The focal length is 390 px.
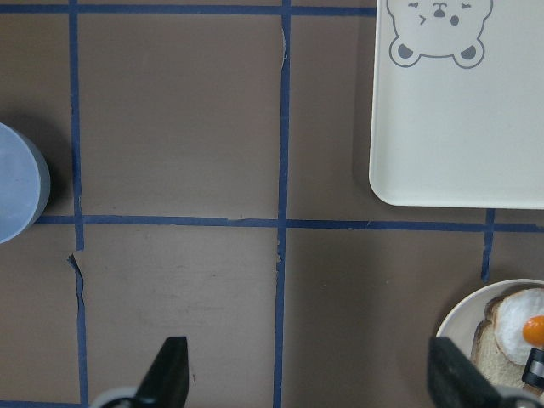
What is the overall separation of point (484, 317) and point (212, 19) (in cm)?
46.7

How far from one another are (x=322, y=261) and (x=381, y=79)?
21.8 cm

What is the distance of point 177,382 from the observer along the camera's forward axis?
0.131 metres

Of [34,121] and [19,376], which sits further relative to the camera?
[19,376]

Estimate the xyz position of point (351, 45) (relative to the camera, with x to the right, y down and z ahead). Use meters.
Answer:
(0.086, -0.179, 0.440)

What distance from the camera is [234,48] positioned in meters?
0.444

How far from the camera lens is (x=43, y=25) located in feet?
1.462

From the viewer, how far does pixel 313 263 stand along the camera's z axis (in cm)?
46.7

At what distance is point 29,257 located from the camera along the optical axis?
474 millimetres

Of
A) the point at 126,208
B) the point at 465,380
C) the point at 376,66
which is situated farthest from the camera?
the point at 126,208

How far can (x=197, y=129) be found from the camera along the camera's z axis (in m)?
0.454

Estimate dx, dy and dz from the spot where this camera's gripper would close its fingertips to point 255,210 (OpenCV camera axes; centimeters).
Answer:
(-3.5, -5.2, 30.2)

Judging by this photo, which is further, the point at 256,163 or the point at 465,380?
the point at 256,163

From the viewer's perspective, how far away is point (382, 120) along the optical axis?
446 millimetres

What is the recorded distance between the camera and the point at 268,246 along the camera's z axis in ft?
1.529

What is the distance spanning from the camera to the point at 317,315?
0.473 metres

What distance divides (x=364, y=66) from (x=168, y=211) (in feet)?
0.914

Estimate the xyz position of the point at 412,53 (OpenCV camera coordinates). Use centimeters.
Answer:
(15.4, -16.9, 43.7)

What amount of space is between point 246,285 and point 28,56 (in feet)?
1.198

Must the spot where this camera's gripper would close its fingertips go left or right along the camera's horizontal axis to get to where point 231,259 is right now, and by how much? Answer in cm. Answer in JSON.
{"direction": "left", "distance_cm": 6.3}

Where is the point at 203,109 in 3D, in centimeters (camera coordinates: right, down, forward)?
(-8.1, -11.0, 45.1)

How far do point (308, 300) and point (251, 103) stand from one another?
24.1cm

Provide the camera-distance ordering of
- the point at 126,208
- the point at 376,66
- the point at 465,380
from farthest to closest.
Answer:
the point at 126,208 → the point at 376,66 → the point at 465,380

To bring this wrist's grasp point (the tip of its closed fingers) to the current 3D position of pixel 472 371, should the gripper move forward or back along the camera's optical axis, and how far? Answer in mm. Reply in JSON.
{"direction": "back", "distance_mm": 42}

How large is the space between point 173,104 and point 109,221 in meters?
0.157

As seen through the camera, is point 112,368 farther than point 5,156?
Yes

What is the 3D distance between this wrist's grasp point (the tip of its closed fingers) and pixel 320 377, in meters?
0.358
